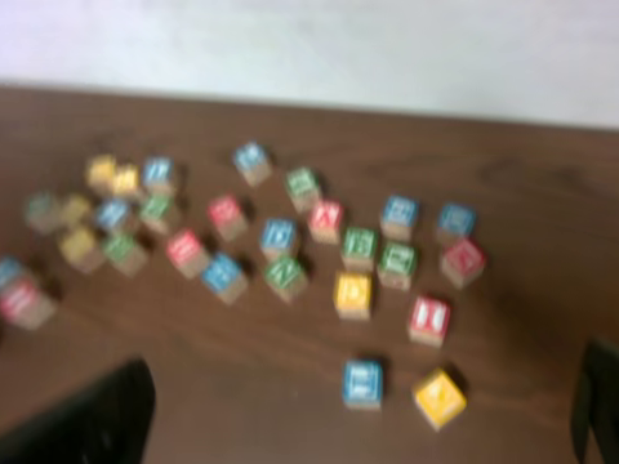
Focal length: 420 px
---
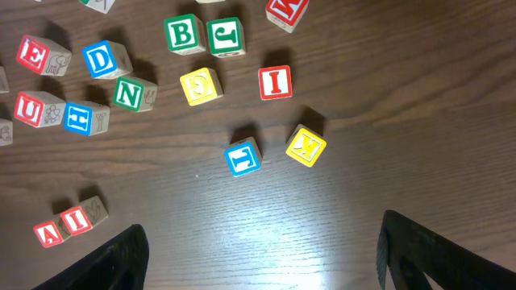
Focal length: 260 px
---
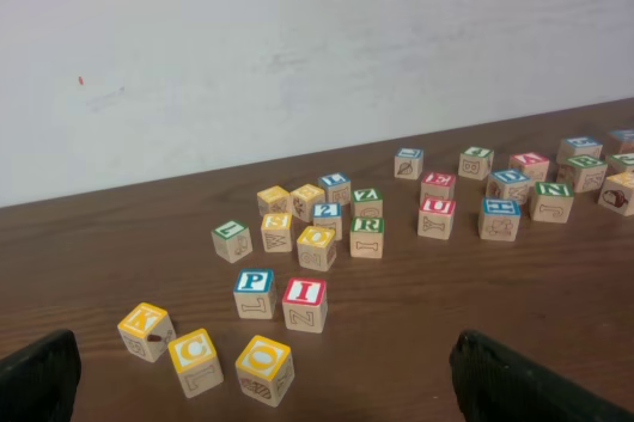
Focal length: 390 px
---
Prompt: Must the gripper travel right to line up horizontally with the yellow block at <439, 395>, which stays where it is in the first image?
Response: Yes.

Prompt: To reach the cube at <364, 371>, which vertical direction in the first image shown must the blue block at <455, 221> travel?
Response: Down.

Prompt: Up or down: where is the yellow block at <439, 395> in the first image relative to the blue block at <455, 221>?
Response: Down.

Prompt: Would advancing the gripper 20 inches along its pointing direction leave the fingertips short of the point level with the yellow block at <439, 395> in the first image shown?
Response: No.

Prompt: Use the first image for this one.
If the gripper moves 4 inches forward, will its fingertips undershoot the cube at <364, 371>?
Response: Yes.

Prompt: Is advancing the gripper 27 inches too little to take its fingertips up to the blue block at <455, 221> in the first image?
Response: No.

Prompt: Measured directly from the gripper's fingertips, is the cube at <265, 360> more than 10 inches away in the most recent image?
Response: No.

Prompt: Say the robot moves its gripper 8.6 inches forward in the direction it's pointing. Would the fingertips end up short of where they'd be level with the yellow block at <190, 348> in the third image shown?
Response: No.

